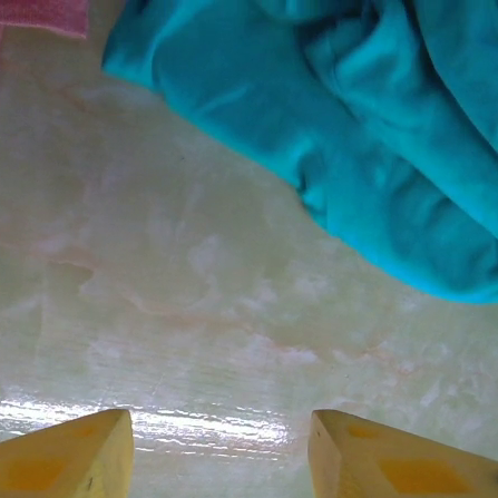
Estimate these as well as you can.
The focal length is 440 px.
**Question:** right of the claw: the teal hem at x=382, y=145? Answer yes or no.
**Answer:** yes

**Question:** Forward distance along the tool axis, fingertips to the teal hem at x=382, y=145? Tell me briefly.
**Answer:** 10.3cm.

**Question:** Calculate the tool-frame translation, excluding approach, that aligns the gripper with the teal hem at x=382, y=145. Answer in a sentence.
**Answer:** Go 6.2cm right and 3.1cm up.

